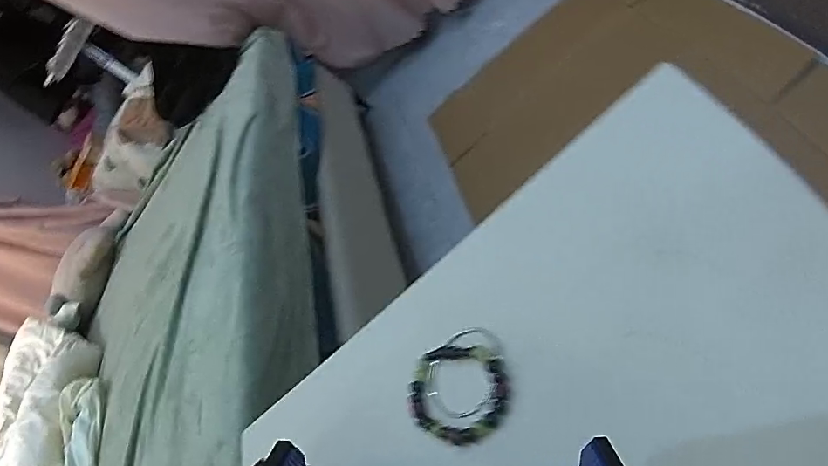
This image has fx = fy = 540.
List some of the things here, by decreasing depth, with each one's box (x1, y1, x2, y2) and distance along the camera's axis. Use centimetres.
- pillow: [46, 209, 128, 332]; 152.8 cm
- beaded bracelet: [408, 329, 510, 446]; 27.5 cm

